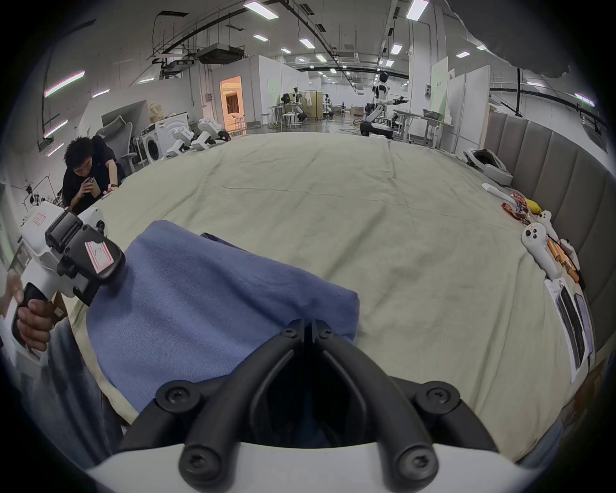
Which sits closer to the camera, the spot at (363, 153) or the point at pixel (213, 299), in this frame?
Closer: the point at pixel (213, 299)
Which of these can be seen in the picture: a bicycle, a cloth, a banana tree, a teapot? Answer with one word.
Cloth
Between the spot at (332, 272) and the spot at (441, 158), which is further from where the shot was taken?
The spot at (441, 158), I'd say.
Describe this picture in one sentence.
A black gripper points at a folded blue cloth on a large pale green covered surface, with a hand holding a white and black device at the left and a person in dark clothing behind it.
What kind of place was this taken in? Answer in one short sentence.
It was taken in a large indoor workspace with bright ceiling lights.
